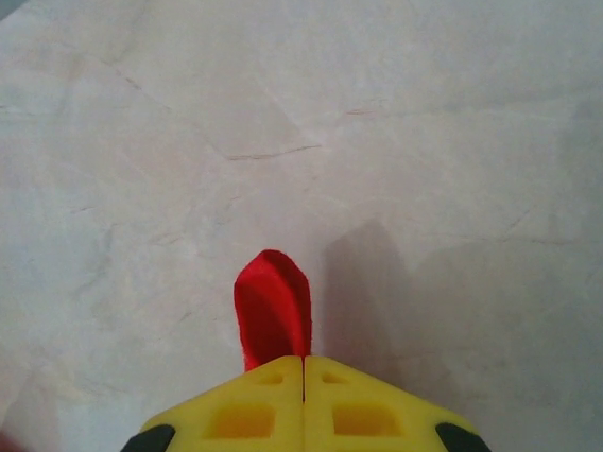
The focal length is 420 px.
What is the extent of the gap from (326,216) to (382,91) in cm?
3.7

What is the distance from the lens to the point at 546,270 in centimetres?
8.9

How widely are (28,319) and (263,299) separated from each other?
0.753 ft

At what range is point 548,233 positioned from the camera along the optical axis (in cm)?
8.7

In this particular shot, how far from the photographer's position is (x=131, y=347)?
0.629ft

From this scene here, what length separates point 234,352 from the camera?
0.151 m

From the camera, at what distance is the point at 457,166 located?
0.316 ft

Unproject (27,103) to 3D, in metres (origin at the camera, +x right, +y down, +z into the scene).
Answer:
(-0.148, -0.066, 0.221)

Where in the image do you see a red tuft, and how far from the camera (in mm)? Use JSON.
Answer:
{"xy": [273, 306], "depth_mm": 105}

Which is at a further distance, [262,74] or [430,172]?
[262,74]

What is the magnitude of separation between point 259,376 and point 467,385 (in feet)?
0.179

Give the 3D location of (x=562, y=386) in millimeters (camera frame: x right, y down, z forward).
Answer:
(56, 35, 90)

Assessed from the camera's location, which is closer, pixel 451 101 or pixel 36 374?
pixel 451 101

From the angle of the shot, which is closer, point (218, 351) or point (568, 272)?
point (568, 272)

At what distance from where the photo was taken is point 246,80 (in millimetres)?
129

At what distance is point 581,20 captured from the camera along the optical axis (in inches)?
3.11

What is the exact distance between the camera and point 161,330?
175mm

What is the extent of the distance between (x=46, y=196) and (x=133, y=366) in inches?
4.14
